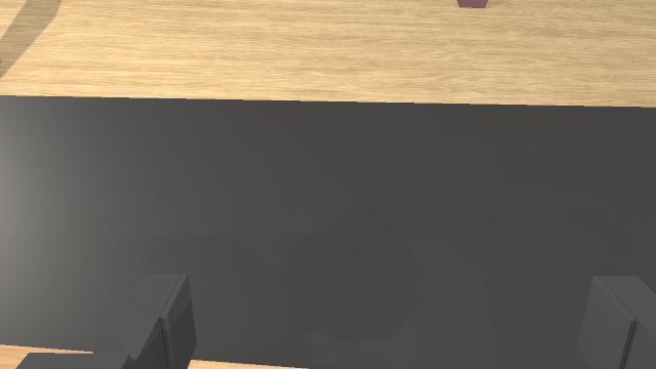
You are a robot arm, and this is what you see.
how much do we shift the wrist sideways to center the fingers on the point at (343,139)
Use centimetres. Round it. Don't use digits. Left: one centimetre
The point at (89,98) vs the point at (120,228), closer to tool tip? The point at (120,228)
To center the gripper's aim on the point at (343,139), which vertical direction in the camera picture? Up
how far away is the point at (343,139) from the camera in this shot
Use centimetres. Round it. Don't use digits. Twenty-three centimetres
